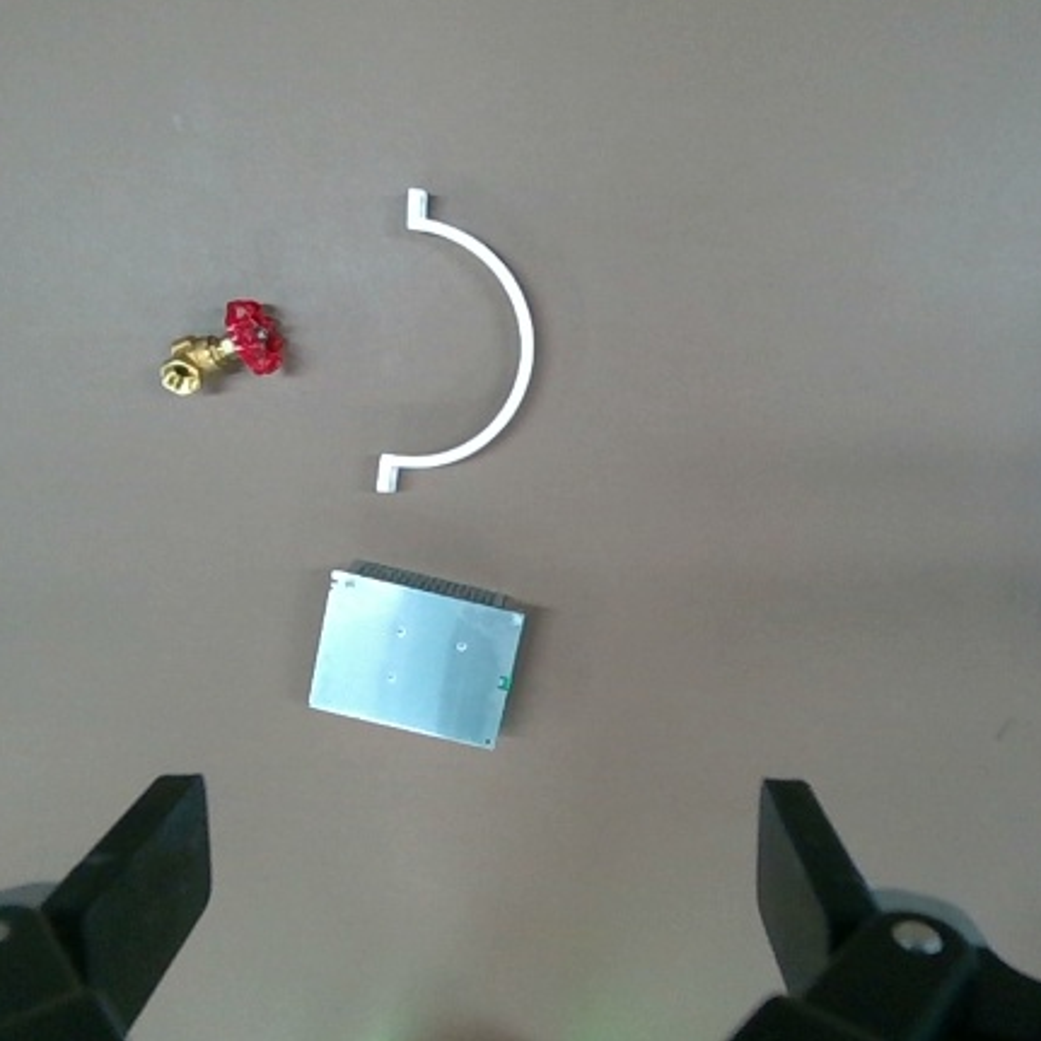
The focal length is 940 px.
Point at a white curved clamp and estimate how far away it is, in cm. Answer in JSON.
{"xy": [419, 223], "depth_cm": 59.8}
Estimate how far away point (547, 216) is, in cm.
61.2
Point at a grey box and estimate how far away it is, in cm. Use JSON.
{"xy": [419, 648], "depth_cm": 62.3}
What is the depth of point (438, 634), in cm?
62.1
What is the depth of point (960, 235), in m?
0.602
